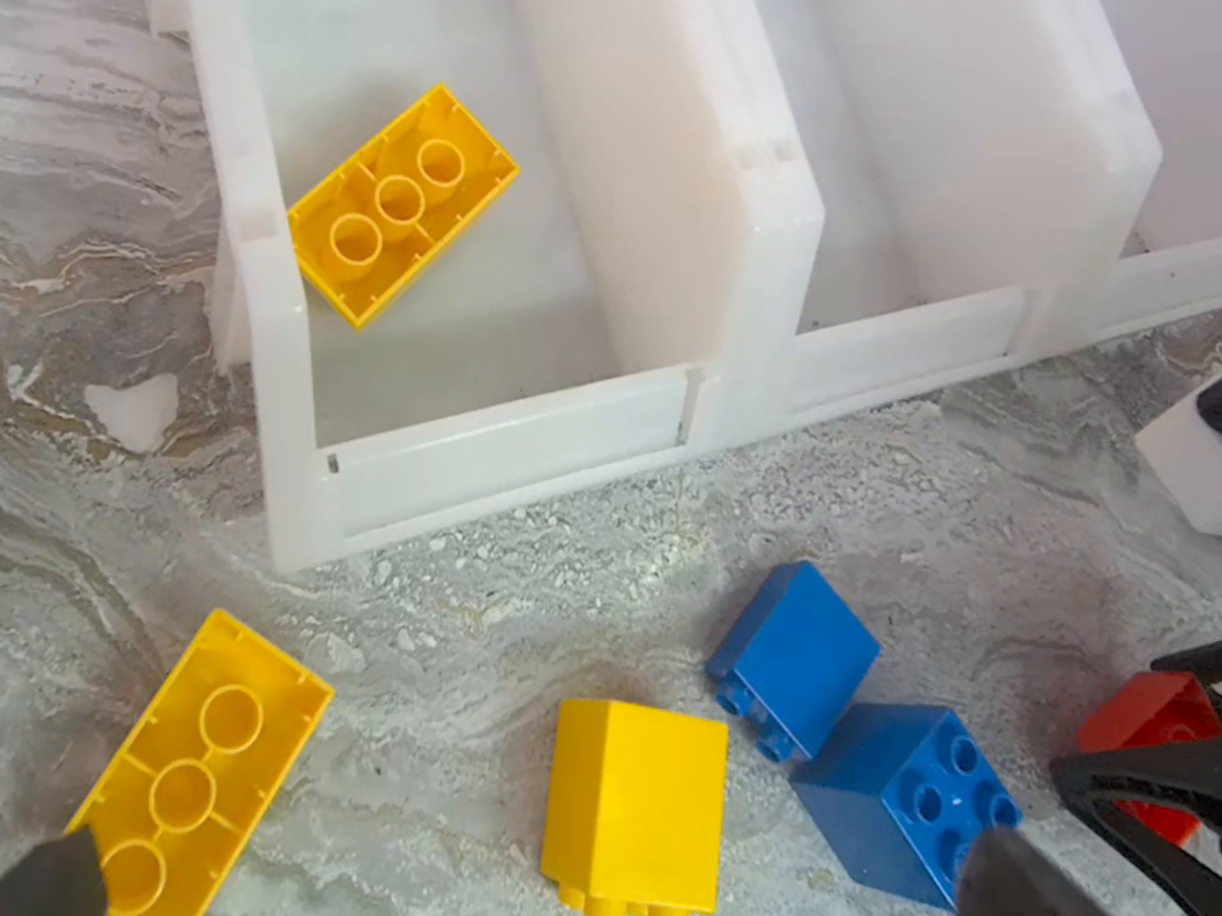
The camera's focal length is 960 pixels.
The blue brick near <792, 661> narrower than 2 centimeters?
no
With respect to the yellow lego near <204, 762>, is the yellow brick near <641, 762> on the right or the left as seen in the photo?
right
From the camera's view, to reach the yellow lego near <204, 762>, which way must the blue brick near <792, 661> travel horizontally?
left
